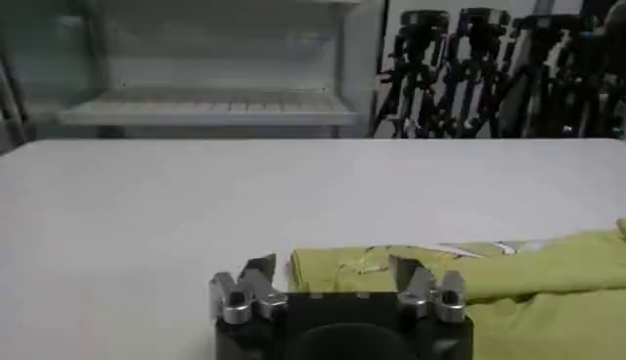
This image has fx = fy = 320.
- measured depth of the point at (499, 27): 118.8 cm
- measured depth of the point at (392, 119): 128.7 cm
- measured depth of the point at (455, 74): 117.2 cm
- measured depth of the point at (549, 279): 27.8 cm
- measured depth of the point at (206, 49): 125.0 cm
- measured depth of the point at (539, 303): 25.7 cm
